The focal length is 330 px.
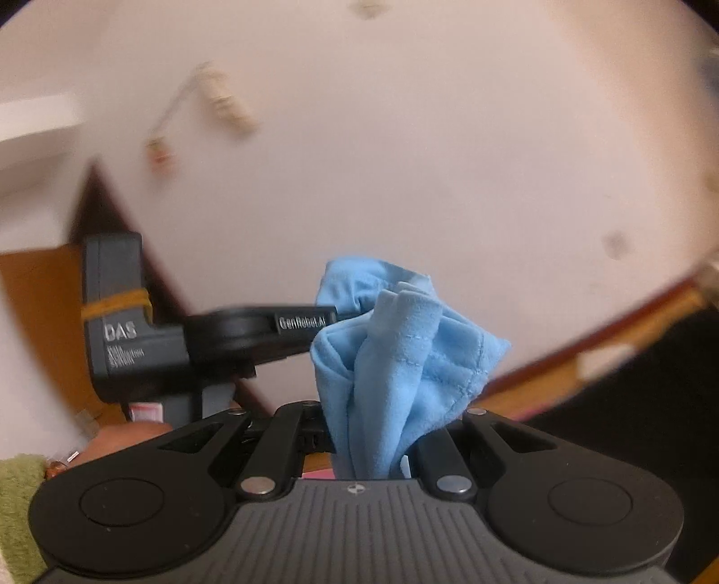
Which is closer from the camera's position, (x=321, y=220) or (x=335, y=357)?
(x=335, y=357)

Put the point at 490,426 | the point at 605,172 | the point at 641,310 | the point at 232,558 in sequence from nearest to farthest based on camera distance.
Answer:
the point at 232,558, the point at 490,426, the point at 605,172, the point at 641,310

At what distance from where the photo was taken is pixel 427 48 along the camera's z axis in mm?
668

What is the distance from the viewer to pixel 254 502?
5.3cm

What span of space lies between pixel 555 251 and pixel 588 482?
1091mm

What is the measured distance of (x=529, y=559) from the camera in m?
0.037

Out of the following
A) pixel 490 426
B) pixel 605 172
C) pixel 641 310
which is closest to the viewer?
pixel 490 426

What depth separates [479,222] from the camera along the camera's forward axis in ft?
3.152

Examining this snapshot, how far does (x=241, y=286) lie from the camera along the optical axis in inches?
46.74

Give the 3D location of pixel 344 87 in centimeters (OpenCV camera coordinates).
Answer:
(-3.5, -61.1, 77.0)

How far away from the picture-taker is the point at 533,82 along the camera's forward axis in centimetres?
70.5

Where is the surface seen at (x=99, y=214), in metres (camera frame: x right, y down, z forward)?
(-1.282, -0.473, 1.238)

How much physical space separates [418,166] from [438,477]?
2.993 feet

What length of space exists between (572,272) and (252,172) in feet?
3.618

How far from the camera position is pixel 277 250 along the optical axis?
1.082m

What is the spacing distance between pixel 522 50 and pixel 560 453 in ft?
3.549

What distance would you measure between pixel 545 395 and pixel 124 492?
4.191 feet

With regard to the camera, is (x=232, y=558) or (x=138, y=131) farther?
(x=138, y=131)

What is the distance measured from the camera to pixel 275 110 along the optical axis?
0.838 metres

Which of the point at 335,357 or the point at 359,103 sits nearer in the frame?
the point at 335,357

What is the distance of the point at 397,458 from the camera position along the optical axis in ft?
0.264

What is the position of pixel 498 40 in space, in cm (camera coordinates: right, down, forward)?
(40.7, -77.3, 65.4)

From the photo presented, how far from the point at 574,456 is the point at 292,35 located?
1.061 meters
